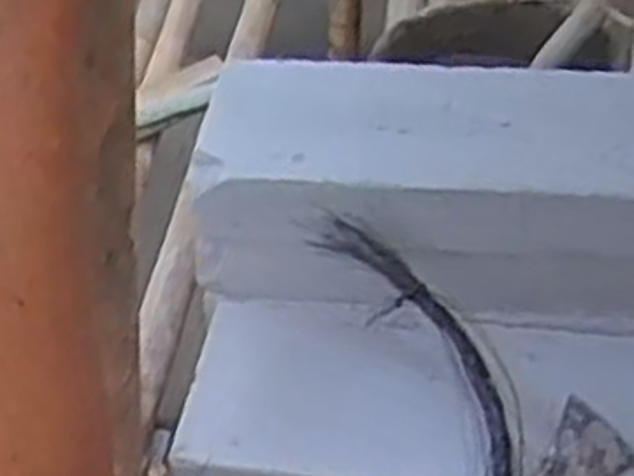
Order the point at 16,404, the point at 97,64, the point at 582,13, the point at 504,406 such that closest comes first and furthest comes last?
the point at 16,404 → the point at 97,64 → the point at 504,406 → the point at 582,13

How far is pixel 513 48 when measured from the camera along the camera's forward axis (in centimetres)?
171.8

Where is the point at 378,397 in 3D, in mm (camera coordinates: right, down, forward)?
(55, 142, 1099)

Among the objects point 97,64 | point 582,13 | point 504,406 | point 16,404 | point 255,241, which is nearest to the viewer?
point 16,404

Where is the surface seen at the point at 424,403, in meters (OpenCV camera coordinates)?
(0.096, 0.147, 1.102)

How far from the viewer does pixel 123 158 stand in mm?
501

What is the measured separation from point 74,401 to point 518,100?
0.938 metres

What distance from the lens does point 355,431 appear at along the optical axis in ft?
3.483

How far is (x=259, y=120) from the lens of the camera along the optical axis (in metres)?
1.163

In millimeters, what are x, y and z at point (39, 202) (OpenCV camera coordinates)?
(-67, -9, 302)

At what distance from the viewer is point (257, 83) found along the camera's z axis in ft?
3.998

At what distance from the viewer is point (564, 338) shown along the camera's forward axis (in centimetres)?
116.5

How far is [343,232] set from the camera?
3.647 feet

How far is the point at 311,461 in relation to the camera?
3.407 feet

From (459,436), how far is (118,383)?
0.552 meters

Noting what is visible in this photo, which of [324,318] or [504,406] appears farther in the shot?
[324,318]

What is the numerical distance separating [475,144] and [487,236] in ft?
0.311

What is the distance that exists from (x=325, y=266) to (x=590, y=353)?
262mm

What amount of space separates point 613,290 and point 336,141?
297 millimetres

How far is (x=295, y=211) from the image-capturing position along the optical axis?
1.103 metres

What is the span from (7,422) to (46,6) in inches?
4.14

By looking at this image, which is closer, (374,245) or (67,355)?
(67,355)

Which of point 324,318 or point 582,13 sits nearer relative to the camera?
point 324,318
